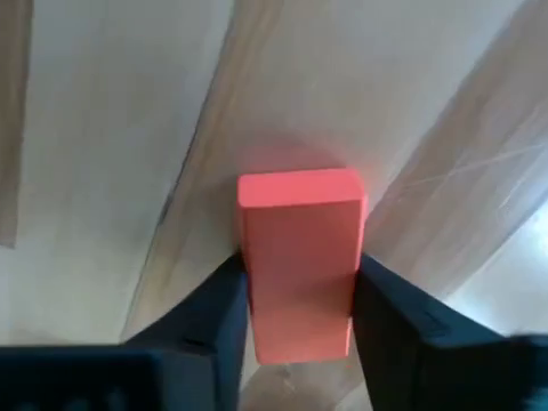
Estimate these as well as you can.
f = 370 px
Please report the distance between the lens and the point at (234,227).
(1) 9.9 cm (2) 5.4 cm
(1) 9.9 cm

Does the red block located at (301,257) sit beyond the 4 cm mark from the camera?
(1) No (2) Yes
(2) Yes

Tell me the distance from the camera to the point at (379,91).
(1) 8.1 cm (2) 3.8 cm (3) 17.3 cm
(1) 8.1 cm

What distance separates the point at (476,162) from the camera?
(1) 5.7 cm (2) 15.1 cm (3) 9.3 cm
(3) 9.3 cm

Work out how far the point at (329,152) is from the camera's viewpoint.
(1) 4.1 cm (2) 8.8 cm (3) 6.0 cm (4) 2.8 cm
(2) 8.8 cm

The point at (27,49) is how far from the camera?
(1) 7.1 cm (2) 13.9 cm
(1) 7.1 cm

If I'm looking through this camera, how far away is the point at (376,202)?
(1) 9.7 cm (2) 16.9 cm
(1) 9.7 cm

